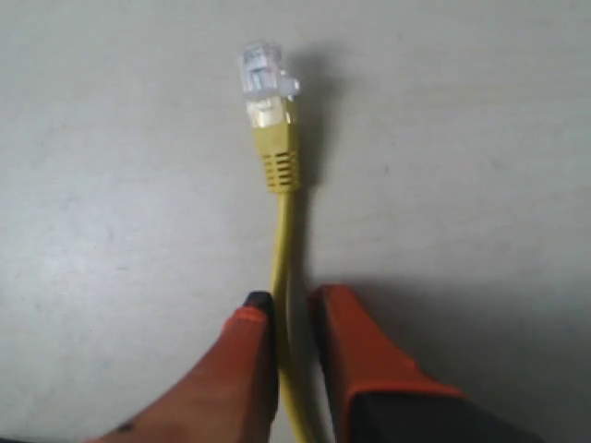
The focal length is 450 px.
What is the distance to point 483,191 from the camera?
0.380ft

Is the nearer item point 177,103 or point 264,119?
point 264,119

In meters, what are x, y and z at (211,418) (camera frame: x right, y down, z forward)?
(-0.012, 0.031, 0.065)

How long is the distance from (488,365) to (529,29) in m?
0.084

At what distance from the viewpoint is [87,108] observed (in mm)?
153

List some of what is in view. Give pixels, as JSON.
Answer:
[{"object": "yellow cable", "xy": [283, 232]}]

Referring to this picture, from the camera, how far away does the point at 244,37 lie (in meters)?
0.137

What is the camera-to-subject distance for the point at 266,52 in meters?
0.119

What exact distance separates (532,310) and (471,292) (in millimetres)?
14

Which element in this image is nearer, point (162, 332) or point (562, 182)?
point (562, 182)

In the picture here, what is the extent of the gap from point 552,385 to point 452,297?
30 millimetres

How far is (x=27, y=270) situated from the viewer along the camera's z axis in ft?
0.524

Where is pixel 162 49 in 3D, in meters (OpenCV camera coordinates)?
(-0.042, -0.048, 0.145)

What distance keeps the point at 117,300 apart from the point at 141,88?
69 mm

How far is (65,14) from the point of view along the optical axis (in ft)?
0.516

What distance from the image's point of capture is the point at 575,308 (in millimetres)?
109

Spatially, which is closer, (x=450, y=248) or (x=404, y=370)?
(x=404, y=370)

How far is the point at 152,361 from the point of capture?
0.144 m
